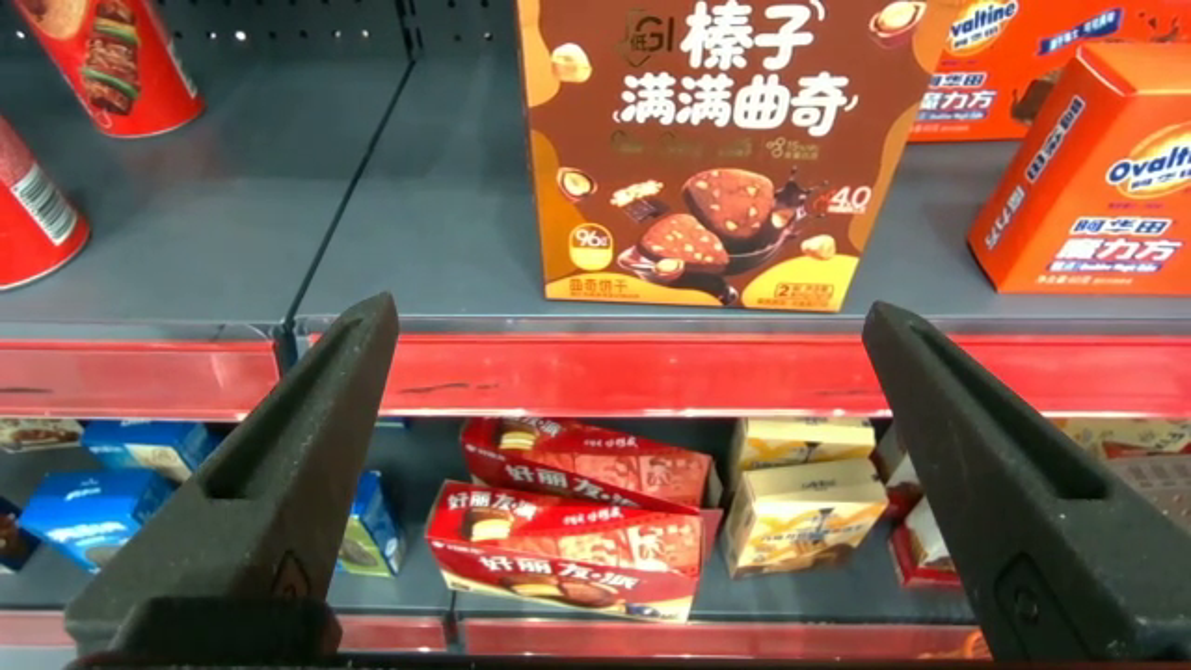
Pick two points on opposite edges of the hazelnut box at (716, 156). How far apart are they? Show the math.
Actual size ≈ 13.0 cm
Edge pixels: (531, 156), (901, 156)
Size in the image = 901 - 531 = 370 px
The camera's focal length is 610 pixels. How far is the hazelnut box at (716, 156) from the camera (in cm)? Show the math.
Distance from the camera = focal length * actual size / size in the image = 610 * 13.0 / 370 = 21.4 cm
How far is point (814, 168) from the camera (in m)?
0.22
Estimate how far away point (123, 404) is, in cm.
30.5
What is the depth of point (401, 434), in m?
0.70
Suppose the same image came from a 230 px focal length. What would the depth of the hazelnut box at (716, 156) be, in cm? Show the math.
Distance from the camera = focal length * actual size / size in the image = 230 * 13.0 / 370 = 8.1 cm
